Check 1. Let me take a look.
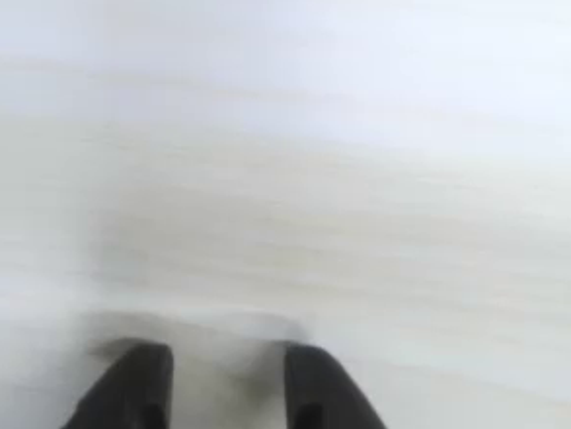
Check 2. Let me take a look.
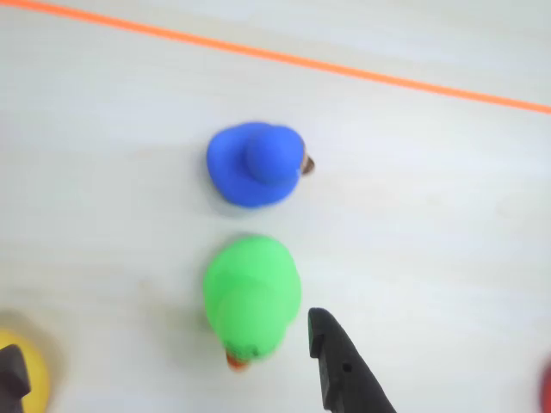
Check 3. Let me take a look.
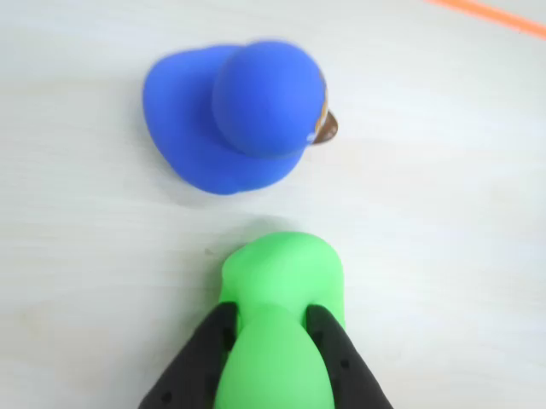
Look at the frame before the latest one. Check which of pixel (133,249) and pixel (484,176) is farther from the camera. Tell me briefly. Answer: Probably pixel (484,176).
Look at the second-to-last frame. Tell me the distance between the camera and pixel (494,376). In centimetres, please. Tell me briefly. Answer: 18.4 cm or so.
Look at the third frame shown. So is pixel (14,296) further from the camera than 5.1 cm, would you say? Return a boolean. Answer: True
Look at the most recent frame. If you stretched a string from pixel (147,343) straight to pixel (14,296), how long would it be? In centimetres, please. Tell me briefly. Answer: 5.2 cm or so.
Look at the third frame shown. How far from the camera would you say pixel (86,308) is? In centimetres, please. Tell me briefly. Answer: That's 11.5 cm.
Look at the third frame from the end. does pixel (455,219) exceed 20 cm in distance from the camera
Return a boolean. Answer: False
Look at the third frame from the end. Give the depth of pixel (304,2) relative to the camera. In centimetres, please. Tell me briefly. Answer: Roughly 12.1 cm from the viewpoint.
